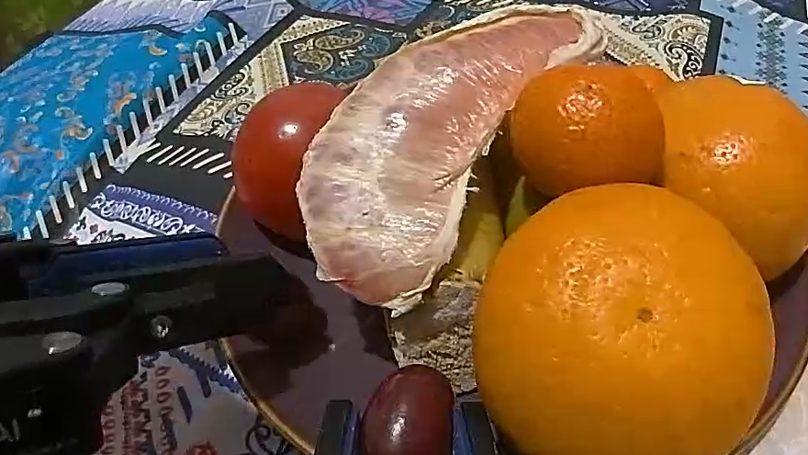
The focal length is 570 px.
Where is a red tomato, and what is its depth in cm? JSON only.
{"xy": [278, 153], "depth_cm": 16.5}
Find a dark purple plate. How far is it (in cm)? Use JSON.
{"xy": [315, 374], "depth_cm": 15.3}
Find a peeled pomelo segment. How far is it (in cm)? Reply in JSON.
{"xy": [407, 163], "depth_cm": 13.4}
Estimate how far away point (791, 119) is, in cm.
12.3
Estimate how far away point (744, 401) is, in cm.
9.1
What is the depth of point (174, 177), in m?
0.240
